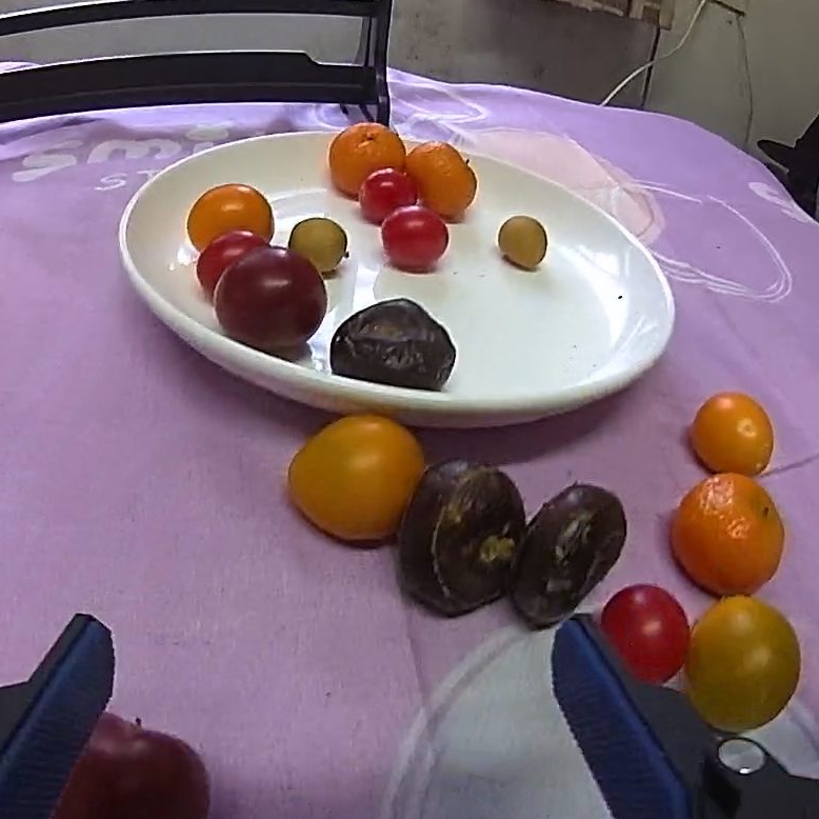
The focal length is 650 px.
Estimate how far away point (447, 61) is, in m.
0.962
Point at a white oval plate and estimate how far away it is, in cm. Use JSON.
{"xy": [593, 331], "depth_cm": 27.9}
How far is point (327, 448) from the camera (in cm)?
18.6
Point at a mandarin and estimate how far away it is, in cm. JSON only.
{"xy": [727, 533], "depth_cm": 18.2}
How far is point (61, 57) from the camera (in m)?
0.853
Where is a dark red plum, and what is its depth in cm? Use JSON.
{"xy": [128, 798], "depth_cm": 11.7}
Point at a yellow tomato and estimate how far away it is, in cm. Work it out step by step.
Position in the image: (357, 476)
Opposite edges: (326, 535), (380, 416)
Span in the image = √((380 − 326)² + (535 − 416)²) = 131 px
Physical span ≈ 3.8 cm
Depth = focal length × physical span / span in the image = 650 × 3.8 / 131 = 18.9 cm
